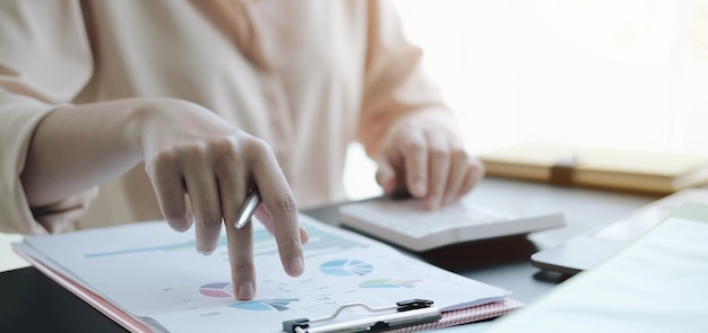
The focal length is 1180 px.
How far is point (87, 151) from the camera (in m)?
0.850
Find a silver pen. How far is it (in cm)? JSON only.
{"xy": [248, 208], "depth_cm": 72.3}
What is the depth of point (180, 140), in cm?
74.7
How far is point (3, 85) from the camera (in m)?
0.961
